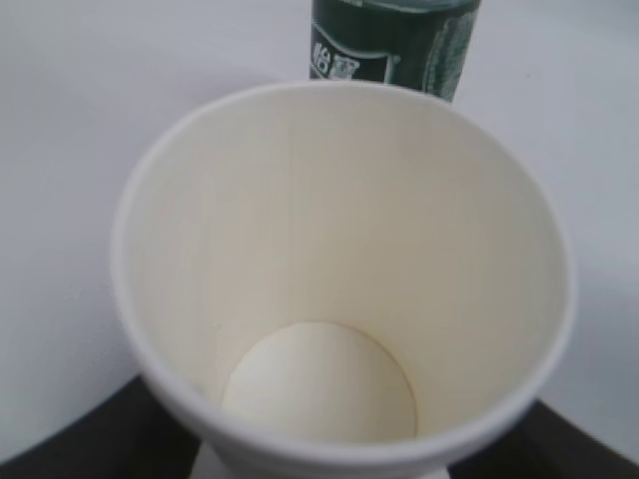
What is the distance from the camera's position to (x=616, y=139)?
245mm

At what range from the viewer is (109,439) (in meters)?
0.072

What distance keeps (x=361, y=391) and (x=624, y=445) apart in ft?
0.244

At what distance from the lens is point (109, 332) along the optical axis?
0.155 m

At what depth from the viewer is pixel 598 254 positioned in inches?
7.44

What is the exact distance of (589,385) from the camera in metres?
0.149

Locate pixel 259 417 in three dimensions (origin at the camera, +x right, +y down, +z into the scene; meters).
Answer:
(-0.017, 0.055, 0.140)

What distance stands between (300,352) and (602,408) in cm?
9.0

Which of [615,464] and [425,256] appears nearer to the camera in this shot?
[615,464]

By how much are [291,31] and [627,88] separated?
201mm

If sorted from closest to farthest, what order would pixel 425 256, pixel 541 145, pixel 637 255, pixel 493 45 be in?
pixel 425 256 < pixel 637 255 < pixel 541 145 < pixel 493 45

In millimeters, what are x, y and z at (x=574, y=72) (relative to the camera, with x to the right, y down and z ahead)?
(151, -89, 293)

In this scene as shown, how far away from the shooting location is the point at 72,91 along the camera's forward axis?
0.250 m

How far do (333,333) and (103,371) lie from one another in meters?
0.069

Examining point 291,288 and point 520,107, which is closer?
point 291,288

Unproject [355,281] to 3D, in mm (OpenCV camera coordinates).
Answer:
(11, 17, 143)

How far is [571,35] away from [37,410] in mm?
358

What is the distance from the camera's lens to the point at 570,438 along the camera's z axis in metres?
0.074

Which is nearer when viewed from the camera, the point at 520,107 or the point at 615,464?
the point at 615,464

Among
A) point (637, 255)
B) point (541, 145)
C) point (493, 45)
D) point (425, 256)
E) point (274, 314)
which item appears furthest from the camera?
point (493, 45)

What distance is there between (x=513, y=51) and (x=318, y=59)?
0.593 ft

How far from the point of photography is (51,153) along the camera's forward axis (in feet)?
0.704

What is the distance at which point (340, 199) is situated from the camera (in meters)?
0.122
